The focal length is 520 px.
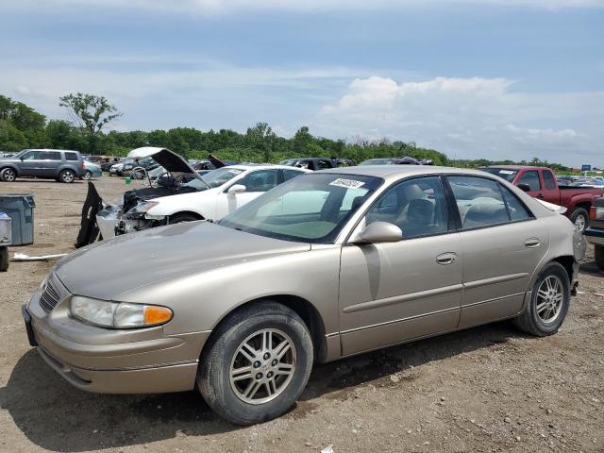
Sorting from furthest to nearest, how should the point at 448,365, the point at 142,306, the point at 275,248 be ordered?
the point at 448,365 > the point at 275,248 > the point at 142,306

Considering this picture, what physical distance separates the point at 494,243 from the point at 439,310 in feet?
2.62

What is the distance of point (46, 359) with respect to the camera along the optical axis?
3.11 meters

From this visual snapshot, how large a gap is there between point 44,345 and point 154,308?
808 mm

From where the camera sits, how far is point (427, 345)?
4.57 m

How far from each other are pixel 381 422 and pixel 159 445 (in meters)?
1.36

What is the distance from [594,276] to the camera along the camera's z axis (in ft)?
25.5

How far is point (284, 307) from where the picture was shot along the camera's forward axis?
3.22 m

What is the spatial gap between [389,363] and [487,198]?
5.43 feet

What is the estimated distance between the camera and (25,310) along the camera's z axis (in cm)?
342

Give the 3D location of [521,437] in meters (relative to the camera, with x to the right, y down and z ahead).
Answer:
(1.33, 1.28, 3.13)

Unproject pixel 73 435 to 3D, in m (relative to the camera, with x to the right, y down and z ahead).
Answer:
(-1.33, 1.21, 2.99)

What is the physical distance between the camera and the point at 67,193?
20.8 m

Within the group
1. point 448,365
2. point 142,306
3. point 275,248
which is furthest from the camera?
point 448,365

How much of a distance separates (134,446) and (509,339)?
3424 mm

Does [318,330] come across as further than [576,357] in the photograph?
No

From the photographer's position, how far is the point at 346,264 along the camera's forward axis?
344cm

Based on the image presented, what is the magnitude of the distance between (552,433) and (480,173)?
2.26 metres

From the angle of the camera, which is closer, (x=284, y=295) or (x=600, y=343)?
(x=284, y=295)

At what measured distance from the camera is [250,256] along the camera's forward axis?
3238 mm

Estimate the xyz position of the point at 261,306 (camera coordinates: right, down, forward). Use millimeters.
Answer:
(-244, 485, 3133)

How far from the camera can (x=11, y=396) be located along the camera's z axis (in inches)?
135
